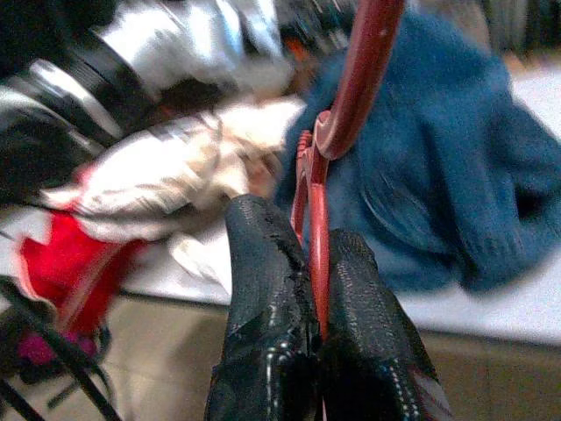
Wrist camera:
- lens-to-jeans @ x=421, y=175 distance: 27 cm
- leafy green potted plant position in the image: no leafy green potted plant visible
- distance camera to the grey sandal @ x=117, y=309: no grey sandal visible
